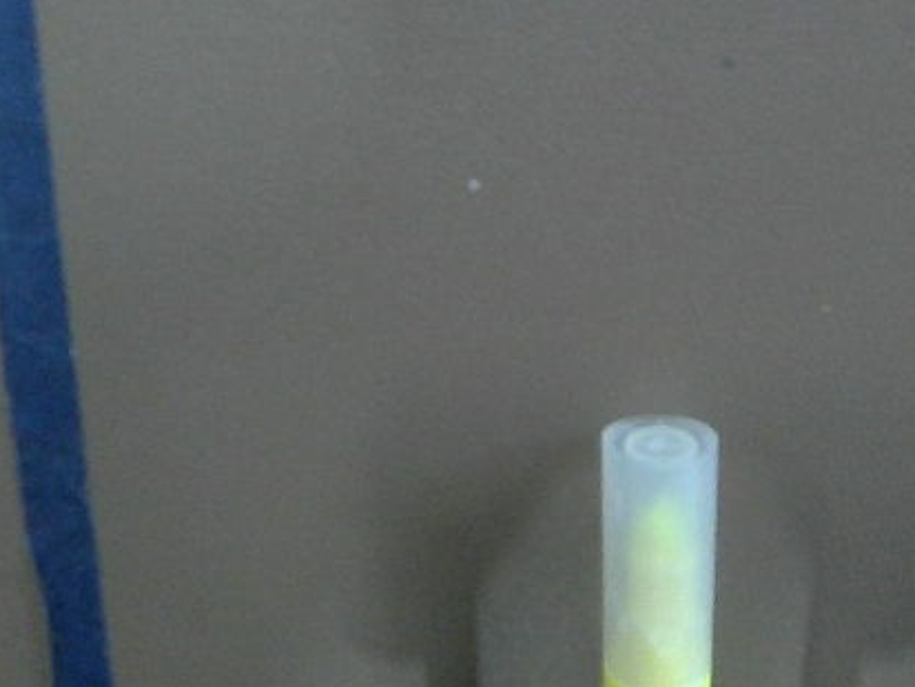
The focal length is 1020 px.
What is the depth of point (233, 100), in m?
0.132
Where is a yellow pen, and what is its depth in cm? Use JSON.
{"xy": [659, 621], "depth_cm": 14.4}
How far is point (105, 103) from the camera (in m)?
0.132
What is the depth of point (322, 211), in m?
0.136
